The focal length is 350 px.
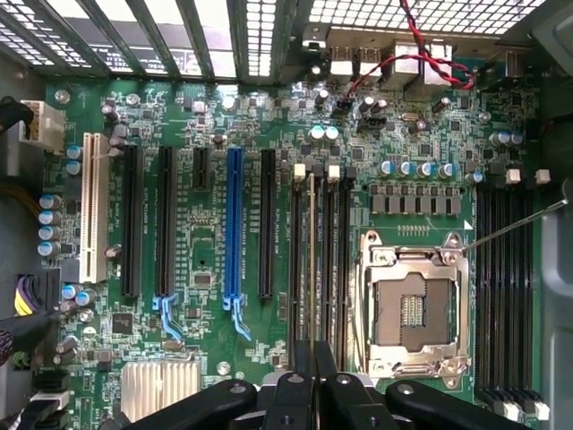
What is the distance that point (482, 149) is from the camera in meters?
0.238

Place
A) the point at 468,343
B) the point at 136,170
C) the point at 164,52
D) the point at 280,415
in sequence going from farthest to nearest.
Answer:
the point at 468,343 > the point at 136,170 > the point at 164,52 > the point at 280,415

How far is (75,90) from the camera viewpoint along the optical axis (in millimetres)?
215

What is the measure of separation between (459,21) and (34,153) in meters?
0.251

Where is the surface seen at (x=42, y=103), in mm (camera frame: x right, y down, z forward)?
(-133, -63, 190)

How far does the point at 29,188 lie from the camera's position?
20.5cm

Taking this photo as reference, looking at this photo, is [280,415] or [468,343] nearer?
[280,415]

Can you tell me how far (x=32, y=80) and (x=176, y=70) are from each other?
3.41 inches

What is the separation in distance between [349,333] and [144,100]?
7.72 inches

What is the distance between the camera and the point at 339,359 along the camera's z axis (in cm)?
22.3

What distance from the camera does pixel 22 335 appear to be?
5.94 inches

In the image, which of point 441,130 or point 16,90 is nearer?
point 16,90

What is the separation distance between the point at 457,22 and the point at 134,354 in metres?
0.266

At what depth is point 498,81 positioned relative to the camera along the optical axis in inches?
8.74

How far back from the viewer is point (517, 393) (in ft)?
0.739

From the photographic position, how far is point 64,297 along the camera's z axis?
8.10 inches

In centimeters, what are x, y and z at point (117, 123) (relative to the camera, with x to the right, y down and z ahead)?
(-10.4, -5.9, 21.6)

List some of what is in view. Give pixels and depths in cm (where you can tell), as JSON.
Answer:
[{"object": "ram", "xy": [311, 268]}, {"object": "CPU socket", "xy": [412, 309], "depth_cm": 23.0}]
